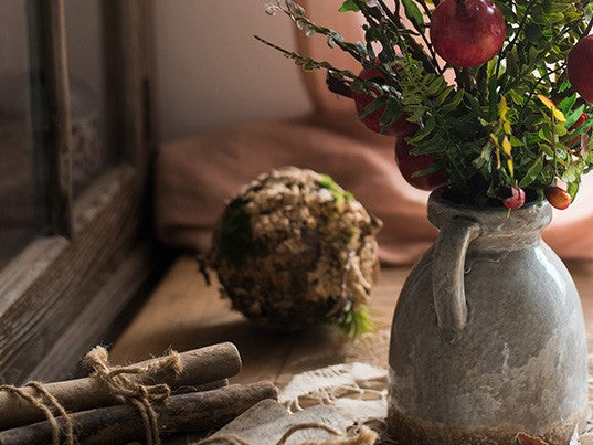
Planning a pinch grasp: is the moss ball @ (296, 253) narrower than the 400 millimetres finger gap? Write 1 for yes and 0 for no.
1

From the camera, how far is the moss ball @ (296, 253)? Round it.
About 181 centimetres from the camera.

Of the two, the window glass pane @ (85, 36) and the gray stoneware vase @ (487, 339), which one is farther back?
I think the window glass pane.

